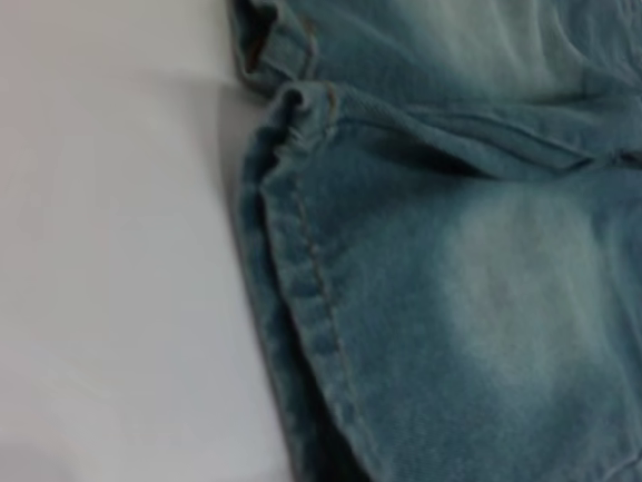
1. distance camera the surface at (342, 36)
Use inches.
8.8 inches
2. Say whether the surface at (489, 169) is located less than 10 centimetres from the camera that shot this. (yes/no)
no
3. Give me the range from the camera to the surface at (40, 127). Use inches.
5.6 inches
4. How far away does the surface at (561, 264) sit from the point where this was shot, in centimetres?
31.1 centimetres
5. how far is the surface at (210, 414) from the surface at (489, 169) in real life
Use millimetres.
139 millimetres
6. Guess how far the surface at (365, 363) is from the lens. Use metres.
0.192 metres
